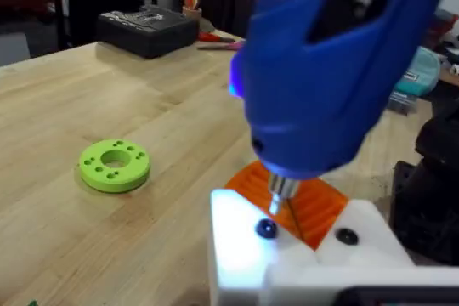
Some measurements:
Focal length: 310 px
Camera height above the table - 28.1 centimetres
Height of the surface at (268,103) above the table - 24.4 centimetres
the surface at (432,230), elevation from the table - 1.7 centimetres
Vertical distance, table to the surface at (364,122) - 24.5 centimetres
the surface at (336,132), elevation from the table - 24.1 centimetres
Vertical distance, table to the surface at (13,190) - 0.0 centimetres
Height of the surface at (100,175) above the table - 2.0 centimetres
